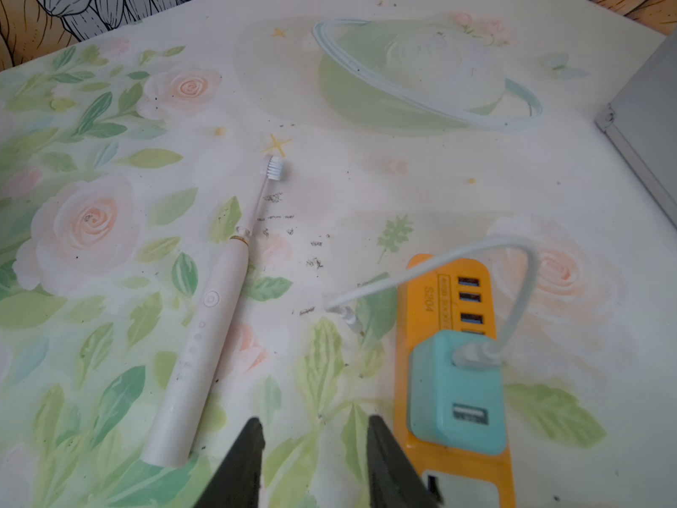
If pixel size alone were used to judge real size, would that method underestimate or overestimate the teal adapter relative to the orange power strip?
overestimate
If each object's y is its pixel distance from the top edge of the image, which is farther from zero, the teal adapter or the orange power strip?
the teal adapter
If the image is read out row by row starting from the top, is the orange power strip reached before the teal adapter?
yes
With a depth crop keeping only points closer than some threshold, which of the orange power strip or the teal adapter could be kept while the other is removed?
the teal adapter
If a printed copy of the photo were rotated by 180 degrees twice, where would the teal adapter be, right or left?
right
